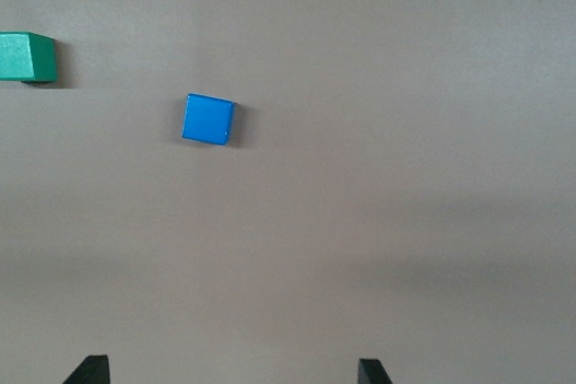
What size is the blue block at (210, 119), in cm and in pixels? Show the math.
Real size ≈ 5.2 cm
Edges: (185, 115), (231, 123)
Apparent size = √((231 − 185)² + (123 − 115)²) = 47 px
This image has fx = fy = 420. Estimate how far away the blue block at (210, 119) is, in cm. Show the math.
Distance = focal length × real size ÷ apparent size = 420 × 5.2 ÷ 47 = 46.5 cm
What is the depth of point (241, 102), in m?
0.51
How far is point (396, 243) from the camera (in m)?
0.55
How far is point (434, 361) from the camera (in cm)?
58.9
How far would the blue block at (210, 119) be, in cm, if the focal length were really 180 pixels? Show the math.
Distance = focal length × real size ÷ apparent size = 180 × 5.2 ÷ 47 = 19.9 cm
